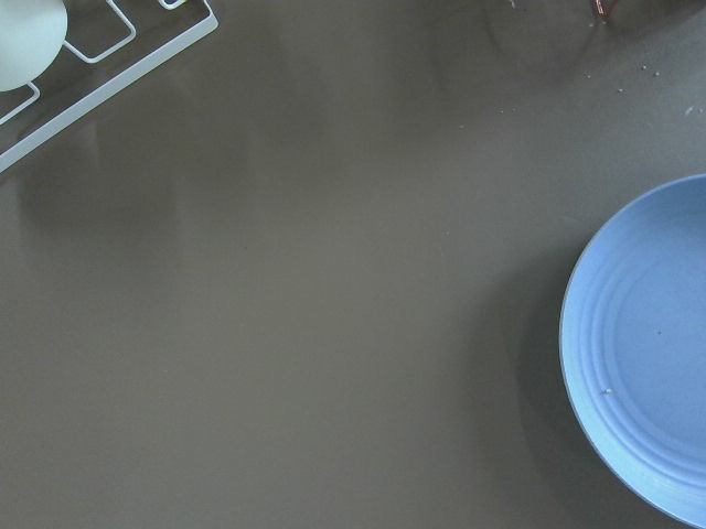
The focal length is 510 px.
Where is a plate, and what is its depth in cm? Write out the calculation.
Pixel: (633, 311)
Edges: (633, 201), (633, 489)
Size in the image = 489 - 201 = 288 px
Real size: about 18.1 cm
Distance = focal length * real size / size in the image = 510 * 18.1 / 288 = 32.1 cm
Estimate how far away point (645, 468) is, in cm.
32.6
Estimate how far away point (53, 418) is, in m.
0.363
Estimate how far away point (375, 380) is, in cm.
35.5
